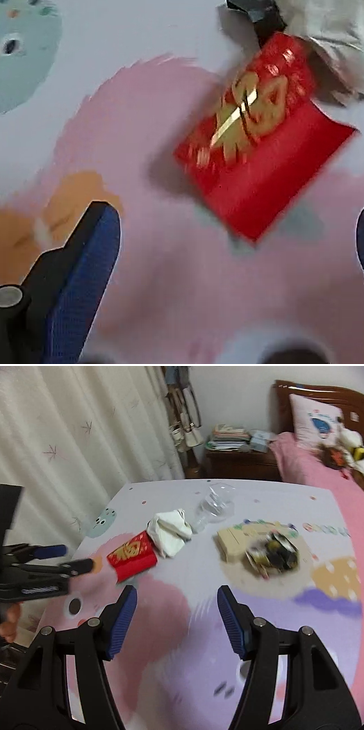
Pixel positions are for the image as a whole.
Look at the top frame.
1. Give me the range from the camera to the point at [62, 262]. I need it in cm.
roughly 10.3 centimetres
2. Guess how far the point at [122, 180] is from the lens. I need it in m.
roughly 0.301 metres
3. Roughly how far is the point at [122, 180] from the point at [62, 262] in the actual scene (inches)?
roughly 7.8 inches
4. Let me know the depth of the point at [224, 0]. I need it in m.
roughly 0.325 metres
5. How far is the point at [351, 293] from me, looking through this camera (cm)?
roughly 24.9 centimetres
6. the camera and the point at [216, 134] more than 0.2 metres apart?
yes
